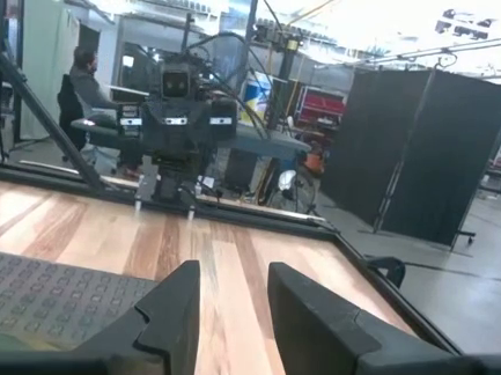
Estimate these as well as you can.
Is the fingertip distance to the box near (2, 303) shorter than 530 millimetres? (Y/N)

Y.

